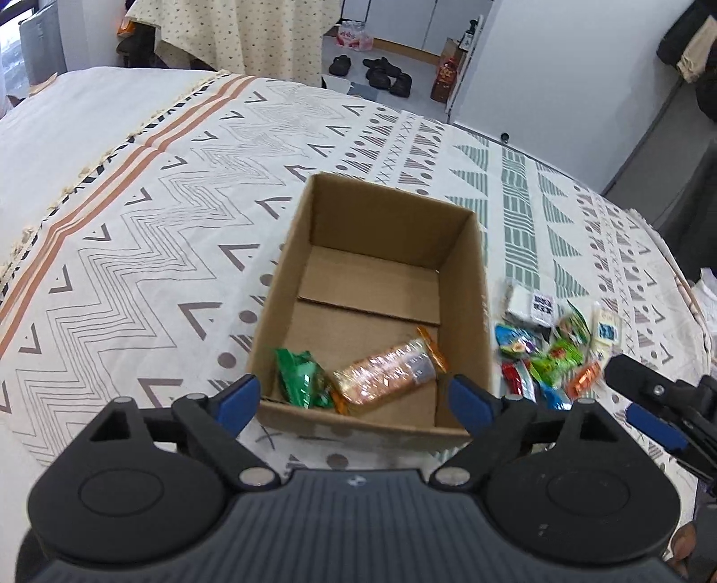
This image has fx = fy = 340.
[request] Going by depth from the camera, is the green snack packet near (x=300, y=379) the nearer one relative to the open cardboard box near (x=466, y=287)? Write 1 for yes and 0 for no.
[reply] 1
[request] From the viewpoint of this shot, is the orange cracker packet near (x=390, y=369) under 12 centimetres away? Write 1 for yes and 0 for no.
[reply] 0
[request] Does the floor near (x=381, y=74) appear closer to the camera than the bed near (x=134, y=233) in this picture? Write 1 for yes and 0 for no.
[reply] 0
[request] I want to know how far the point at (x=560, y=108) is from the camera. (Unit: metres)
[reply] About 1.162 metres from the camera.
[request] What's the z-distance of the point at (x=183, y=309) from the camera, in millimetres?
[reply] 295 millimetres or so.
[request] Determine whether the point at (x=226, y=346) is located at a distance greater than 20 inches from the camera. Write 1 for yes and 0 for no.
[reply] 0
